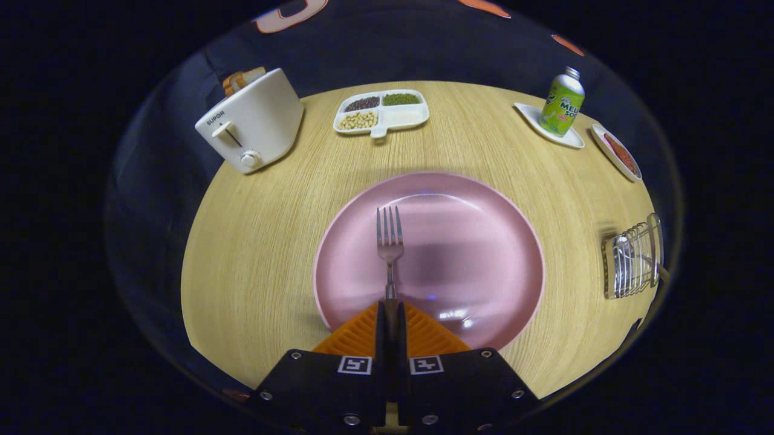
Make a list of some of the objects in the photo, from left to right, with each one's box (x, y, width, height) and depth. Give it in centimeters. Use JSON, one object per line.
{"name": "pink plate", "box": [313, 172, 231, 177], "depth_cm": 17.2}
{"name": "white divided tray", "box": [333, 89, 96, 49], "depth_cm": 27.4}

